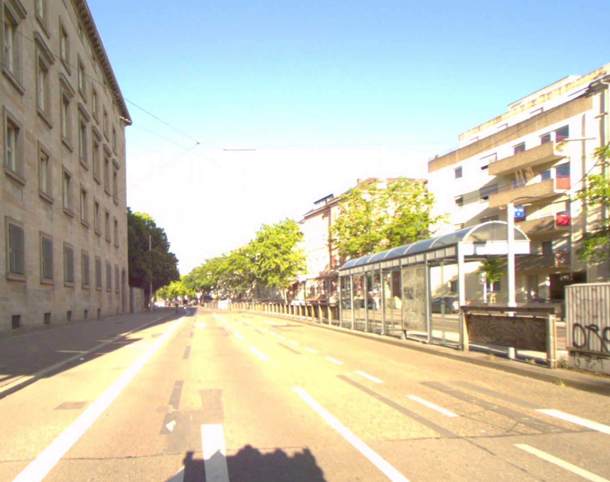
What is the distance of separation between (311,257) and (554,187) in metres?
39.1

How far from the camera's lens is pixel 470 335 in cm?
1041

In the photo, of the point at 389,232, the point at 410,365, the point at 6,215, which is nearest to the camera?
the point at 410,365

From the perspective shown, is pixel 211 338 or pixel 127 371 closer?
pixel 127 371

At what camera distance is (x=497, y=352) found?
948 cm

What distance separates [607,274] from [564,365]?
30783 mm

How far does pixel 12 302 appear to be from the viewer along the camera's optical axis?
13.3 meters

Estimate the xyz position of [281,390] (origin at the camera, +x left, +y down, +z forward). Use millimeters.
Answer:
(457, 2654, 7072)

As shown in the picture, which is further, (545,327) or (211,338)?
(211,338)

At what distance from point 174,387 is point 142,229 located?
49808 millimetres

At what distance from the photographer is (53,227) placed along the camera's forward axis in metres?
18.2

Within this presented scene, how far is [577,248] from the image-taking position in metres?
36.3

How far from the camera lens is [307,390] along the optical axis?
23.6 ft

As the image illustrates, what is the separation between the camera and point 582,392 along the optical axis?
708cm

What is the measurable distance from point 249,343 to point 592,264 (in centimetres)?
3008

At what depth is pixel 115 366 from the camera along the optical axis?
924 cm

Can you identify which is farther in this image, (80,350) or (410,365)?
(80,350)

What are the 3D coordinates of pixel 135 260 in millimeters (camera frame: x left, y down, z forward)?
(23047, 2223, 51629)

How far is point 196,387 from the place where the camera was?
7146 mm

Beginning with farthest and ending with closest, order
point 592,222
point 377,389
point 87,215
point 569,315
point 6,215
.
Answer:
1. point 592,222
2. point 87,215
3. point 6,215
4. point 569,315
5. point 377,389

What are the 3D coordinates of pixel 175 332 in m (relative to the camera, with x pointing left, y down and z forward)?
(6.50, 4.46, 19.00)

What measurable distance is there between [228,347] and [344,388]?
678 cm

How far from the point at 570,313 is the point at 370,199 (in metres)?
43.1
